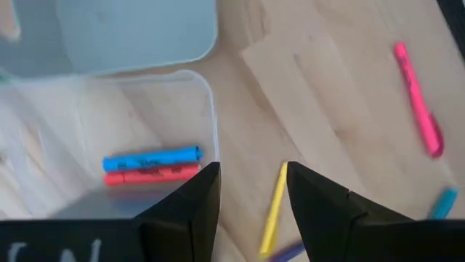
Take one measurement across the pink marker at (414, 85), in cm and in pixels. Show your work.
Actual size ≈ 13.8 cm
Opposite edges: (399, 42), (438, 156)
Size in the image = √((438 − 399)² + (156 − 42)²) = 120 px
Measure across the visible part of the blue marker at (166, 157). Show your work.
Actual size ≈ 12.1 cm
Opposite edges: (102, 165), (202, 153)
Size in the image = √((202 − 102)² + (165 − 153)²) = 101 px
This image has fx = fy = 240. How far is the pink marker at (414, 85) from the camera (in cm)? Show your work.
Distance = focal length × actual size ÷ size in the image = 240 × 13.8 ÷ 120 = 27.6 cm
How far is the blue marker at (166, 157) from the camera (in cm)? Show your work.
Distance = focal length × actual size ÷ size in the image = 240 × 12.1 ÷ 101 = 28.8 cm
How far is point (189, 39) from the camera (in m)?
0.259
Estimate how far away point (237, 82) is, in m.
0.268
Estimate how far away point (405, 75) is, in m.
0.257
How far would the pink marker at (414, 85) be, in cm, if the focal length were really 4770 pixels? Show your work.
Distance = focal length × actual size ÷ size in the image = 4770 × 13.8 ÷ 120 = 548.5 cm
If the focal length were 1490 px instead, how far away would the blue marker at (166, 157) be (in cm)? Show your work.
Distance = focal length × actual size ÷ size in the image = 1490 × 12.1 ÷ 101 = 178.5 cm
